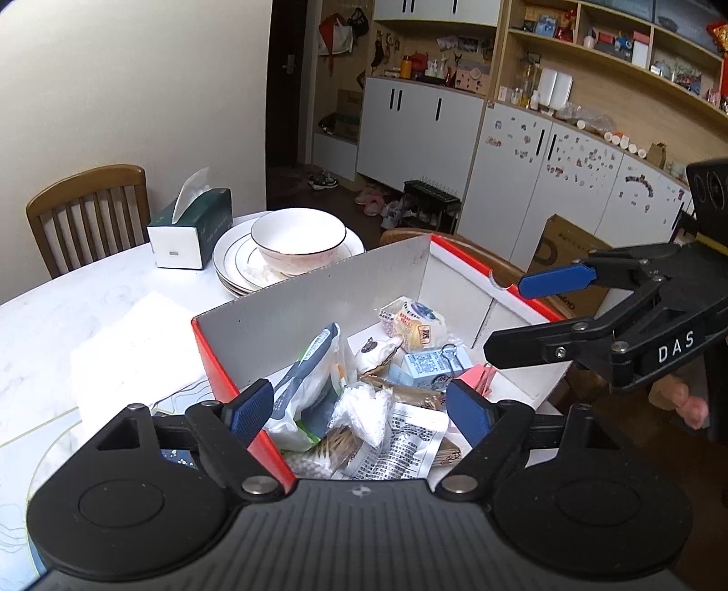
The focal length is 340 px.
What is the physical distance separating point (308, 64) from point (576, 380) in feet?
10.120

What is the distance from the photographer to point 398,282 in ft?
1.302

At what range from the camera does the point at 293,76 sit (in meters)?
2.494

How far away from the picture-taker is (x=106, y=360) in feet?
1.028

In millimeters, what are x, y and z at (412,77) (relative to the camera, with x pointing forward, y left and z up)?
(2051, -374, 1633)

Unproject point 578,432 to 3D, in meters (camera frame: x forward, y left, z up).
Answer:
(0.073, -0.058, -0.035)

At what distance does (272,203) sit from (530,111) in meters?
1.854

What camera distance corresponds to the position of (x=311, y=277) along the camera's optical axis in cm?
30.5

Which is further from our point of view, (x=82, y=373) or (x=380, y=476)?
(x=82, y=373)

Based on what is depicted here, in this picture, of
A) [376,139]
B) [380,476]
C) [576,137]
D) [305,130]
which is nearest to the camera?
[380,476]

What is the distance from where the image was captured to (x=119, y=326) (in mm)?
355

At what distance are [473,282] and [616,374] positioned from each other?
0.887 ft

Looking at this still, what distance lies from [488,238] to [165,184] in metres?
1.720

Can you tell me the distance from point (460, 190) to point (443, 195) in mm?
111

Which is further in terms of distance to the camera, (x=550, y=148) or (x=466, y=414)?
(x=550, y=148)

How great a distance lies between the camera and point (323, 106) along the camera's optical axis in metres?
2.633

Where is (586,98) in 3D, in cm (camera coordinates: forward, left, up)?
(133.5, -126.2, 114.8)

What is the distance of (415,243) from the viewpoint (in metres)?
0.380

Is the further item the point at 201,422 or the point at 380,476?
the point at 380,476

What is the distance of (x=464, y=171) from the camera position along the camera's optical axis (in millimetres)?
1882

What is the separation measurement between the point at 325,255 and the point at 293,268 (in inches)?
1.56

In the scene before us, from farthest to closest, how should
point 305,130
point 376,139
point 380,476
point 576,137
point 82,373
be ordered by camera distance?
point 305,130, point 376,139, point 576,137, point 82,373, point 380,476

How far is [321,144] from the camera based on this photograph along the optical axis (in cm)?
279.7
